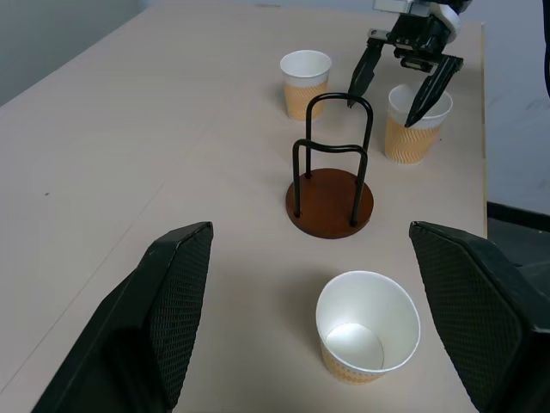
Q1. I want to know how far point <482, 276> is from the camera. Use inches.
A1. 2.7 in.

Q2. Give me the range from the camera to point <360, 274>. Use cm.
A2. 26.0 cm.

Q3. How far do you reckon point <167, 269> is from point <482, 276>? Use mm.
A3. 64 mm.

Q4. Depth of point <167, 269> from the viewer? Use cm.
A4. 7.0 cm.

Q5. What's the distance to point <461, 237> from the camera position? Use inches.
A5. 3.1 in.

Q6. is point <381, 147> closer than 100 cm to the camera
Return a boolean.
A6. True

